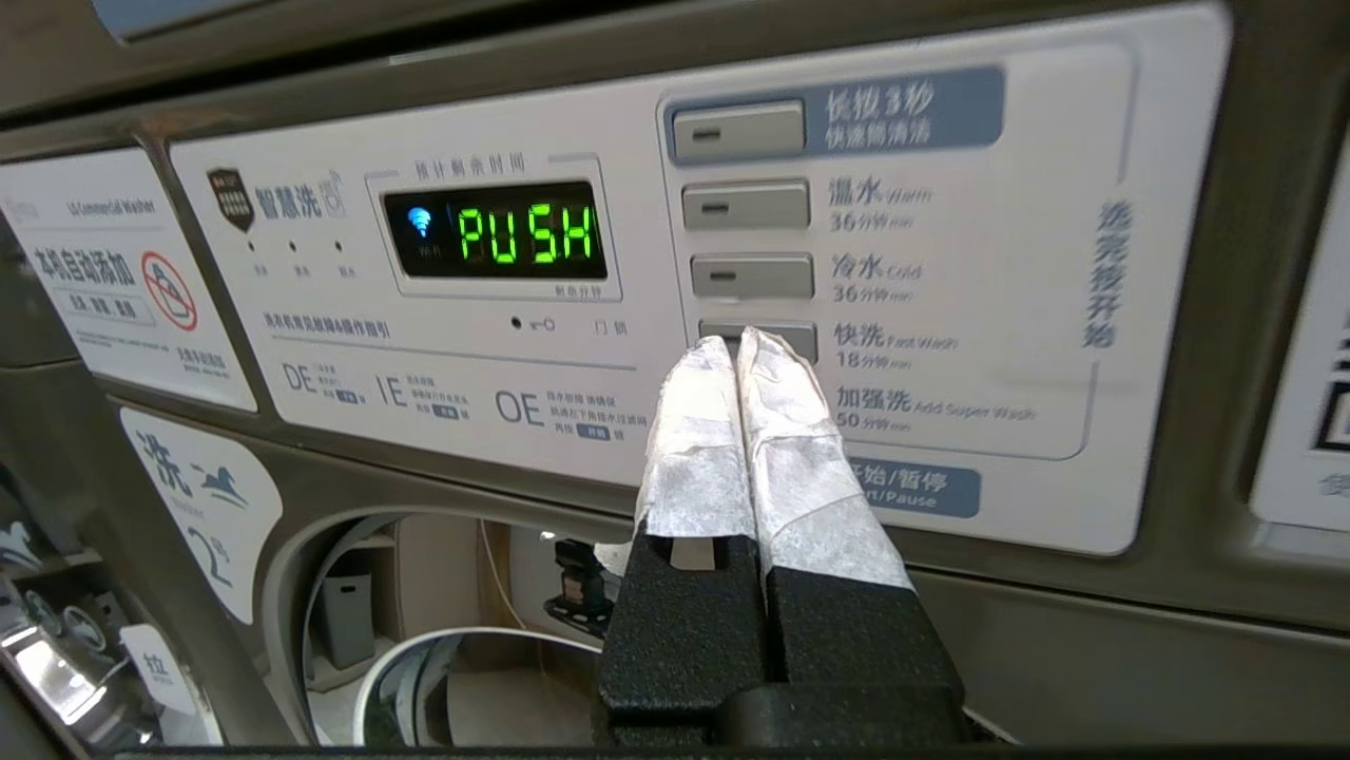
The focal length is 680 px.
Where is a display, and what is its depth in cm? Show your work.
Position in the image: (518, 230)
Edge pixels: (491, 187), (497, 277)
Size in the image = sqrt((497 - 491)^2 + (277 - 187)^2) = 90 px
Actual size: about 2.6 cm
Depth = focal length * actual size / size in the image = 680 * 2.6 / 90 = 19.6 cm
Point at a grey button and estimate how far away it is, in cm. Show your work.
Position in the image: (747, 130)
Edge pixels: (673, 136), (803, 126)
Size in the image = sqrt((803 - 673)^2 + (136 - 126)^2) = 130 px
Actual size: about 3.0 cm
Depth = focal length * actual size / size in the image = 680 * 3.0 / 130 = 15.7 cm
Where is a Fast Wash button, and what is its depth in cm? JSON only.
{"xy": [87, 209], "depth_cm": 28.4}
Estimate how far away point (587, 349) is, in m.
0.194
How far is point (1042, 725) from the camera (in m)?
0.190
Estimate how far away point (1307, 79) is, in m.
0.108
